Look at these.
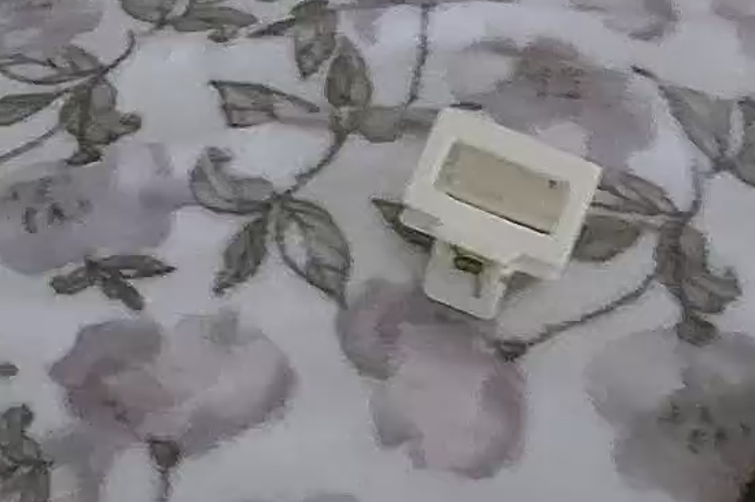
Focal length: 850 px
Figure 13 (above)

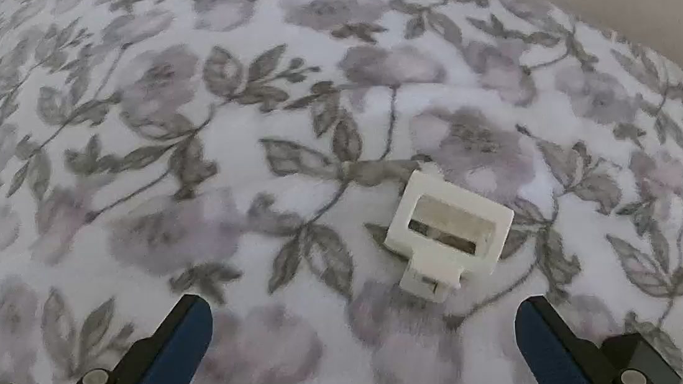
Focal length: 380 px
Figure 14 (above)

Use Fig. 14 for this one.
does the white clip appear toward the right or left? right
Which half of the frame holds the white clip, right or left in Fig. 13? right
